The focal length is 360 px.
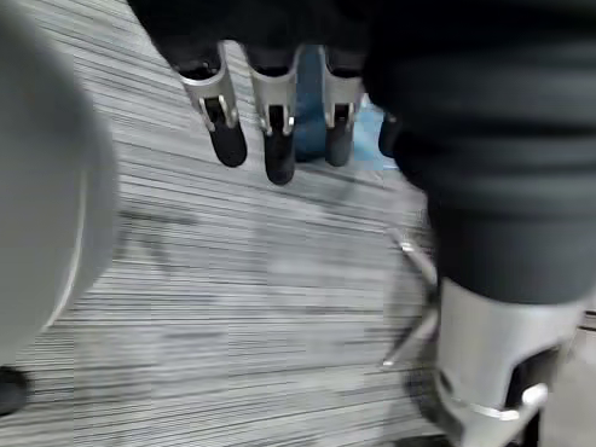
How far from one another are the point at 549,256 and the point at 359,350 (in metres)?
0.776

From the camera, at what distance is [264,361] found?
26.22 inches

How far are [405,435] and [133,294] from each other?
695 millimetres

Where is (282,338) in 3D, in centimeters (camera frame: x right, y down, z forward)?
(-2.8, 21.9, 68.4)

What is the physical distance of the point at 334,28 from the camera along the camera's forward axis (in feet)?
0.219

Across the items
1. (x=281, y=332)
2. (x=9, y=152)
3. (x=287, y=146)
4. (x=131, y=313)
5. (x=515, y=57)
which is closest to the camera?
(x=515, y=57)

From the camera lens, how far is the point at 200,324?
2.001ft

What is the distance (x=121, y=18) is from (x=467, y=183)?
64.5 cm

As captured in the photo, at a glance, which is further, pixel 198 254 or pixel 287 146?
pixel 198 254

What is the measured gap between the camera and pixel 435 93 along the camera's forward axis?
5.1 centimetres

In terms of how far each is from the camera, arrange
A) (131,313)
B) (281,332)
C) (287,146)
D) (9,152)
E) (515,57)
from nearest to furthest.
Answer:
(515,57)
(9,152)
(287,146)
(131,313)
(281,332)

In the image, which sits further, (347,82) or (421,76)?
(347,82)

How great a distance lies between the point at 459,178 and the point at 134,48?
62.6cm

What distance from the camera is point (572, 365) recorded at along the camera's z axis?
0.926 m

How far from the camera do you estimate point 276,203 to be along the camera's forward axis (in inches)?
26.93

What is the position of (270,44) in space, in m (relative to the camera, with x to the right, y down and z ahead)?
(-0.005, -0.036, 0.076)

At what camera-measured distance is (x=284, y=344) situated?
27.04 inches

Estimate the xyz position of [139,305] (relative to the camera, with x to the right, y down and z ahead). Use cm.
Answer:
(-23.9, 12.5, 56.5)

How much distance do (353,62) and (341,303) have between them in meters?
0.678

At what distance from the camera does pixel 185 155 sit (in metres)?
0.602

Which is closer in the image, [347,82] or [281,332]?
[347,82]

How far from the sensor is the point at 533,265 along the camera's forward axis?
5.4cm

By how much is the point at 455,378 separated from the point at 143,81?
612 millimetres
